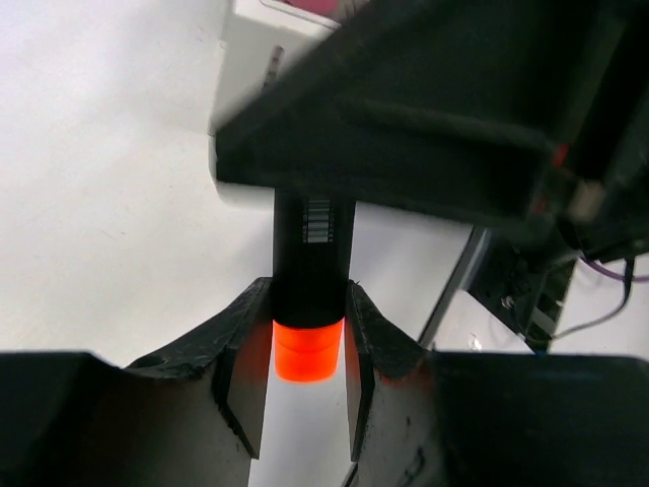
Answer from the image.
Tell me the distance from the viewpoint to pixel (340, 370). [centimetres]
roughly 3.3 centimetres
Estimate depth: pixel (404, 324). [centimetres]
roughly 34.8 centimetres
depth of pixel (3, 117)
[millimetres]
roughly 279 millimetres
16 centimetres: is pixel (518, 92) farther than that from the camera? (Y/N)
N
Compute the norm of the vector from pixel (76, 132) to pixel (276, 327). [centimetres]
roughly 28.4 centimetres
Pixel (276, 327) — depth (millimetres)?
roughly 97 millimetres
